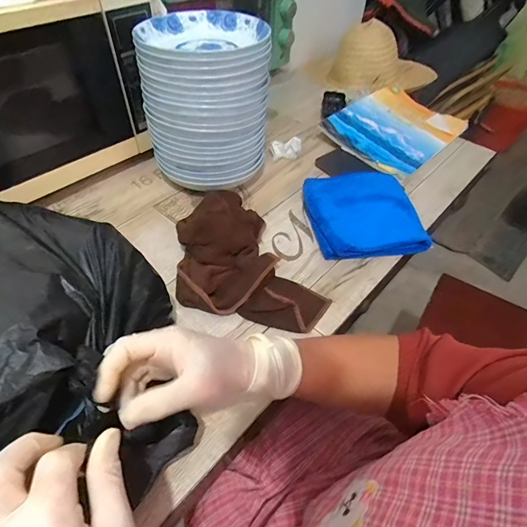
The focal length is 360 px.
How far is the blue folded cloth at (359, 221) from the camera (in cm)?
58.8
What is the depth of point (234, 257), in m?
0.498
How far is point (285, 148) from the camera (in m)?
0.682
